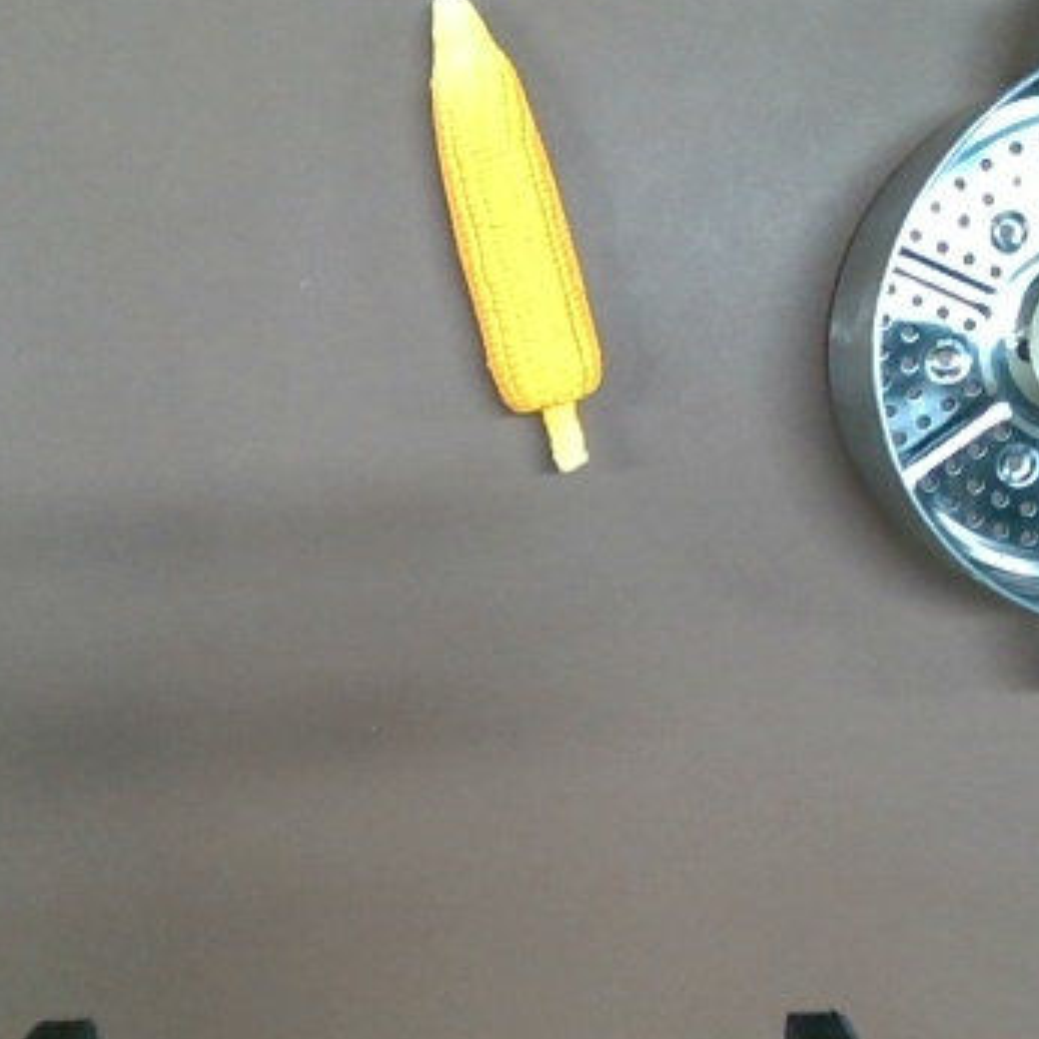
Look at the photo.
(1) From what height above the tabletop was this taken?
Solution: It's 0.553 meters up.
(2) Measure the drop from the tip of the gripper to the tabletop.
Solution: I'd estimate 0.407 meters.
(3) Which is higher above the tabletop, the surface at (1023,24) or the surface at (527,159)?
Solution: It's the surface at (527,159).
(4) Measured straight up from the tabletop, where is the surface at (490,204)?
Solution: It's 0.043 meters up.
